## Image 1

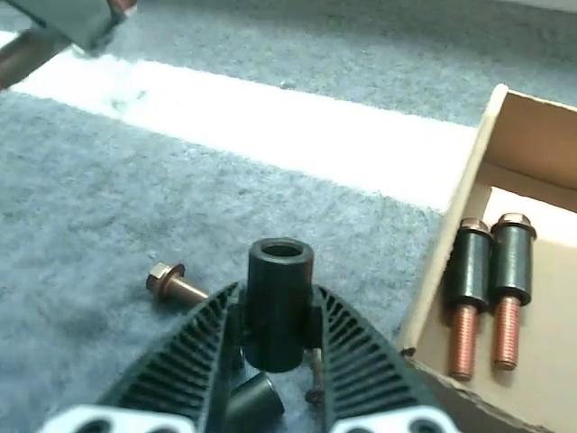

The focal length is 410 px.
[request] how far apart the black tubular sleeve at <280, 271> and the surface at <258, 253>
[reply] 8 millimetres
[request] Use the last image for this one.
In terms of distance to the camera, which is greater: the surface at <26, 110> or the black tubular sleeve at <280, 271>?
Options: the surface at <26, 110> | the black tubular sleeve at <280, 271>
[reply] the surface at <26, 110>
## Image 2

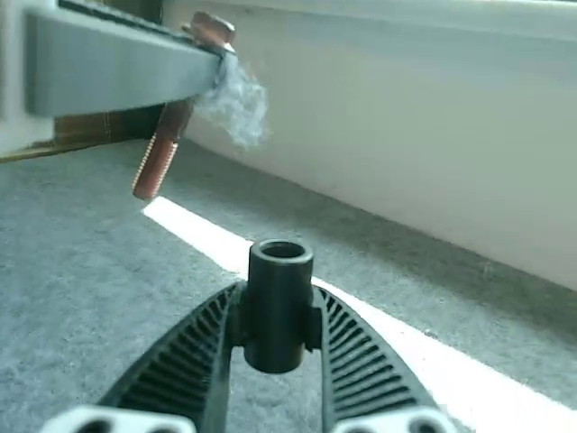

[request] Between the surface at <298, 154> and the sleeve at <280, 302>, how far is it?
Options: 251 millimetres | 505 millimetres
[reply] 505 millimetres
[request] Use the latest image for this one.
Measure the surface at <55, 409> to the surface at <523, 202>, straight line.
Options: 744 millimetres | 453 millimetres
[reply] 453 millimetres
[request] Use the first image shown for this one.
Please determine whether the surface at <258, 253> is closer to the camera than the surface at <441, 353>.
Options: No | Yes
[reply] Yes
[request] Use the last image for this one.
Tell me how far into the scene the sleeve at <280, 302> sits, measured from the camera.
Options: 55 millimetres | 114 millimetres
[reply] 114 millimetres
